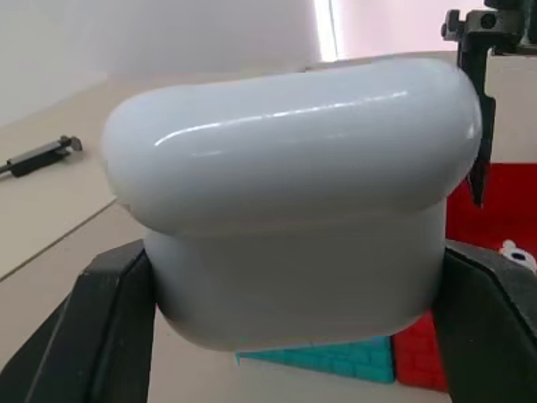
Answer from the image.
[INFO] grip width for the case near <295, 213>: 4.2 cm
